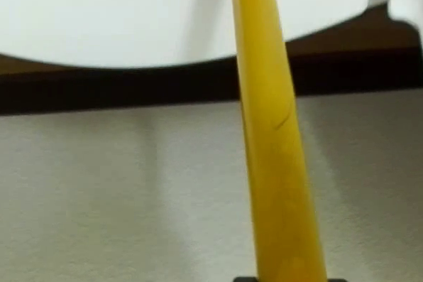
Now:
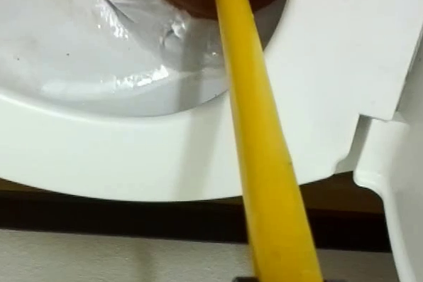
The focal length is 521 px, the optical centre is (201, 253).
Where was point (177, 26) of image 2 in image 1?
out of view
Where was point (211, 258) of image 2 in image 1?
[230, 118]
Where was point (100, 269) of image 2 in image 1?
[122, 144]
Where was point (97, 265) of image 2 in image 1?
[118, 140]
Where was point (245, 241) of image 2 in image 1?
hidden
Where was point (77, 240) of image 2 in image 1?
[93, 117]
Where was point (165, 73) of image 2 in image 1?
out of view
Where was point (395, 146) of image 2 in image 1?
out of view
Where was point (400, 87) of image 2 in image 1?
out of view
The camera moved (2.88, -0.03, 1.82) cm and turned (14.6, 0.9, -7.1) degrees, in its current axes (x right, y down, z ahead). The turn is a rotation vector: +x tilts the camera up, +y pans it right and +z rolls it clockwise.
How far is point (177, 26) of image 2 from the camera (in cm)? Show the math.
Same point in image 1: out of view, so can't triangulate
Depth by eye ≈ 52.0 cm
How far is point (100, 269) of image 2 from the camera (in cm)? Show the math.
Same point in image 1: (122, 144)
Lens distortion: small
Corrected for the turn = (122, 144) rotated by (-14.6, -0.9, 7.1) degrees = (121, 269)
Disparity in x = 121 - 100 = 21 px
Pixels from centre = 121 - 201 = -80 px
Depth = (focal length · move right - pixels from centre · move ahead) / disparity = (521 · 2.88 - (-80) · 1.82) / 21 = (1500.48 - (-145.6)) / 21 = 1646.08 / 21 = 78.4 cm
